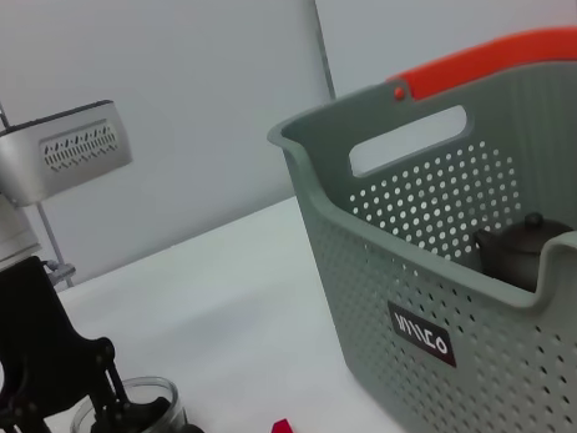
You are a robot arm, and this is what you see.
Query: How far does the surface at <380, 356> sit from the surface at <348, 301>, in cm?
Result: 4.1
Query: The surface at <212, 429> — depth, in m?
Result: 0.555
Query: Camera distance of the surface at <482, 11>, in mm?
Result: 681
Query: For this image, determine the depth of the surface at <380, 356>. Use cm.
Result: 48.4
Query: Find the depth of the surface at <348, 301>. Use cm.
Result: 50.0
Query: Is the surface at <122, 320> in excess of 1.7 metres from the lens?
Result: no
